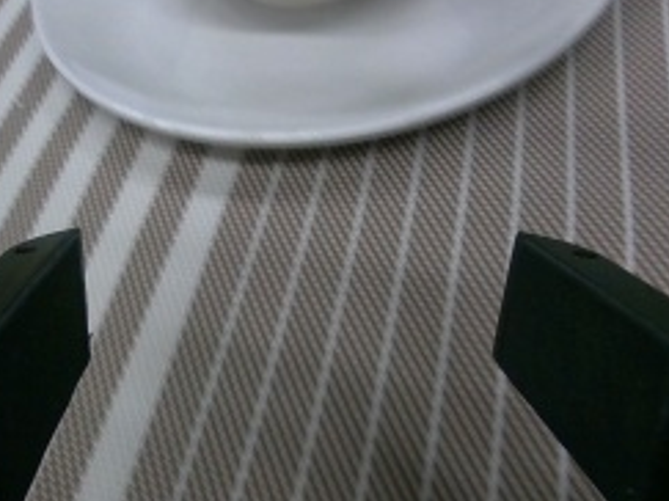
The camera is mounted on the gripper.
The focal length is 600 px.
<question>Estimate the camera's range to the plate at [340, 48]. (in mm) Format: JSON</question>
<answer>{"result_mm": 197}</answer>
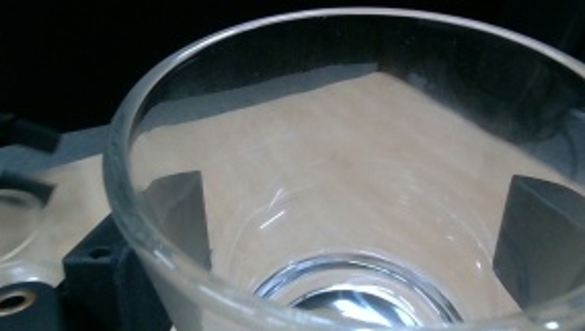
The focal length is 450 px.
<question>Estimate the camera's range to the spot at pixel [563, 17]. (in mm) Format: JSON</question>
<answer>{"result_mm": 1261}</answer>
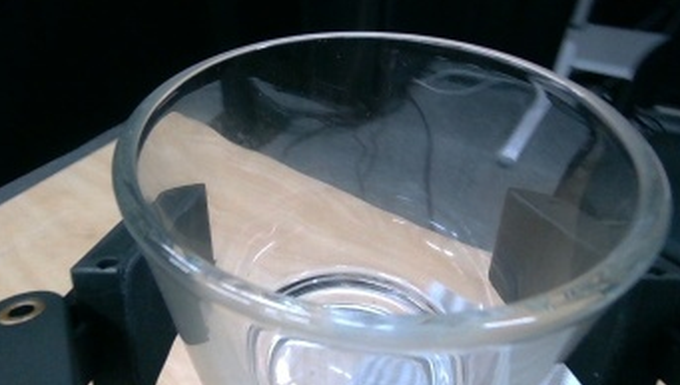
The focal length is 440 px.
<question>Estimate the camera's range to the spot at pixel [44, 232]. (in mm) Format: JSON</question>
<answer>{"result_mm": 457}</answer>
